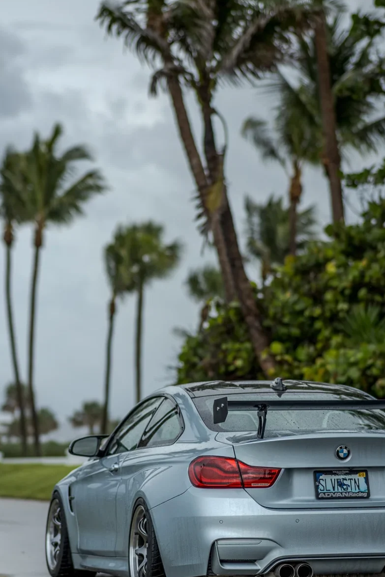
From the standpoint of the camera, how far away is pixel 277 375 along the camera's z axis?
19118 millimetres

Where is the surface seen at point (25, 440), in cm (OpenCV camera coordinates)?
(-755, 687, 5493)

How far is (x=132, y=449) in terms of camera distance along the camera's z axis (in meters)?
9.17

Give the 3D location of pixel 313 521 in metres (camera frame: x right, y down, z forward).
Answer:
(0.76, 1.45, 7.57)

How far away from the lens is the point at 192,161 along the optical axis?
869 inches

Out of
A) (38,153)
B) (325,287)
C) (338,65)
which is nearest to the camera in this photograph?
(325,287)

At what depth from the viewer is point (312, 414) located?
27.8 ft

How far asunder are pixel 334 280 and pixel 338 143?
14559 millimetres

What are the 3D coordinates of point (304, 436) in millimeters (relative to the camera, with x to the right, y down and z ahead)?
(702, 930, 7663)

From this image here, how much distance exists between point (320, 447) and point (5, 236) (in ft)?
178

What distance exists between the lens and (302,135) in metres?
44.1

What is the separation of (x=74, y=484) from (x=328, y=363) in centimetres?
694

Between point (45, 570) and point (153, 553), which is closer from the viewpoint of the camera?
point (153, 553)

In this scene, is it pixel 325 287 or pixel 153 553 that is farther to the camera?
pixel 325 287

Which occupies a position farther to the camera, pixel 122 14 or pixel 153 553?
pixel 122 14

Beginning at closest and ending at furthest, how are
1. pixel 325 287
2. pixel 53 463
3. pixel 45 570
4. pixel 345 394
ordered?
pixel 345 394
pixel 45 570
pixel 325 287
pixel 53 463

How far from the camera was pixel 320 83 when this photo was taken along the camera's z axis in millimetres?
27342

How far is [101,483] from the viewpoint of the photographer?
30.8 feet

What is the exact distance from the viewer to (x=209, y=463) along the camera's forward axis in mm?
7653

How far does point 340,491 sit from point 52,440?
187 feet

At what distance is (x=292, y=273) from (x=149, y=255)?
4802cm

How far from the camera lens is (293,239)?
43.7 m

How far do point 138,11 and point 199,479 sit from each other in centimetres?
1565
